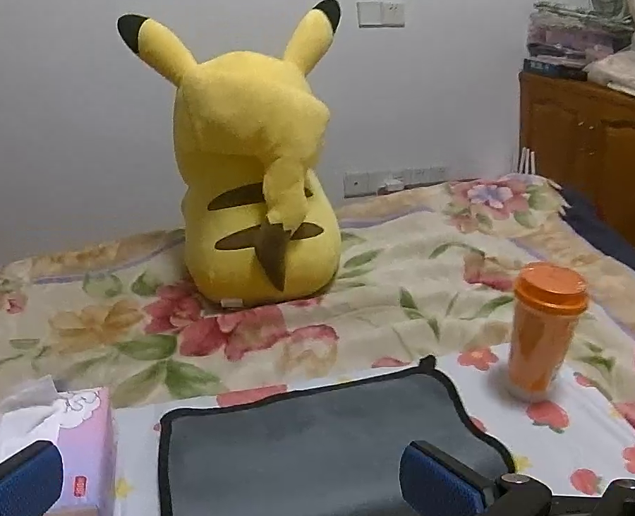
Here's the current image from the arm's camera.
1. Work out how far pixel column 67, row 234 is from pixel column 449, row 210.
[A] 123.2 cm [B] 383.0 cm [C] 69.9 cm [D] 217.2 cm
A
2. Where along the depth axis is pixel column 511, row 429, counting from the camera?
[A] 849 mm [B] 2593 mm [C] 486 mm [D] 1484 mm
C
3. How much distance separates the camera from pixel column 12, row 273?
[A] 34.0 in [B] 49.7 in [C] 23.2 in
A
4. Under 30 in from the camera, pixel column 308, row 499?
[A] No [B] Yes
B
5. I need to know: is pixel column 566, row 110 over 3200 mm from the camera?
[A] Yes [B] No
B
